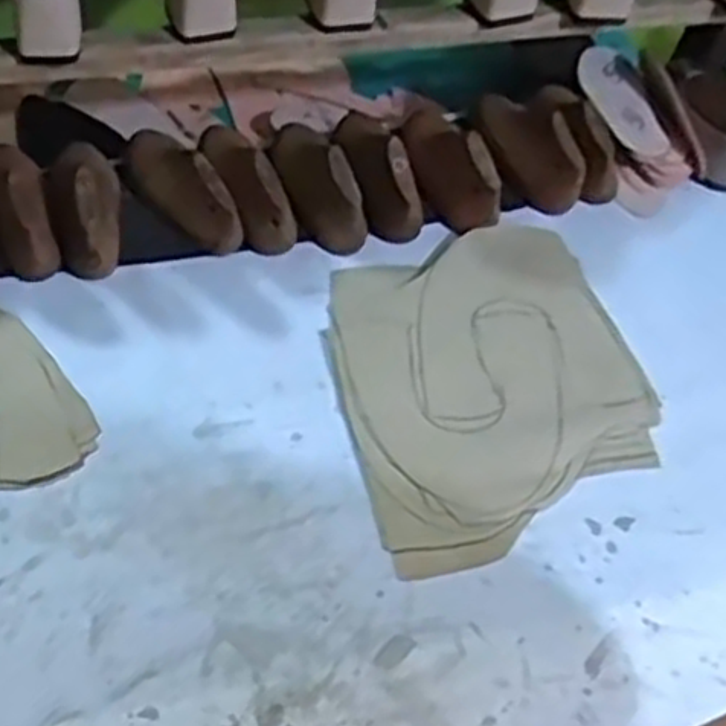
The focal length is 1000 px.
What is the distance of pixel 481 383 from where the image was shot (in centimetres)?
74.7

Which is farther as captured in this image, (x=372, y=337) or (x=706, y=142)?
(x=706, y=142)

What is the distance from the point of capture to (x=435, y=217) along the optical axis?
0.862 meters

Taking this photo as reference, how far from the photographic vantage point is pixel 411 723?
1.923ft

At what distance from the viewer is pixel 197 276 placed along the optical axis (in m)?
0.779

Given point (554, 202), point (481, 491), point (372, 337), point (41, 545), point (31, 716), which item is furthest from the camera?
point (554, 202)

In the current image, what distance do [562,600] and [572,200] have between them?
348 mm

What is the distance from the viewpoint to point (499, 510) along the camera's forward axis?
2.238 feet

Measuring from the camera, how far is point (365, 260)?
0.814 metres

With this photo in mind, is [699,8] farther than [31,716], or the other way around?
[699,8]

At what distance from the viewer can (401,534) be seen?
66.7 centimetres

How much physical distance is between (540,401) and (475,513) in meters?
0.108

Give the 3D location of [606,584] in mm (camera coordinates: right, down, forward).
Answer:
(155, 144, 663)

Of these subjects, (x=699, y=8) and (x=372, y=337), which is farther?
(x=699, y=8)

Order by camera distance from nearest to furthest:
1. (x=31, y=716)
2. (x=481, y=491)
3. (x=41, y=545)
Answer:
(x=31, y=716) → (x=41, y=545) → (x=481, y=491)

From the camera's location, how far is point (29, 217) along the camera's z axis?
2.394ft

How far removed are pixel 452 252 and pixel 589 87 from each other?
0.765 feet

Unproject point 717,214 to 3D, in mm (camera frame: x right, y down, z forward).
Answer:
(287, -118, 898)

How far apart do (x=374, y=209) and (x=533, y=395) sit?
0.193m

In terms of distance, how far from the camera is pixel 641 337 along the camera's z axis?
2.605ft

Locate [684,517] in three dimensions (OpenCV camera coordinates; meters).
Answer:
(0.213, 0.107, 0.705)

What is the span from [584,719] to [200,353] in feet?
1.177

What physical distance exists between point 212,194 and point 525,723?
43.5 centimetres
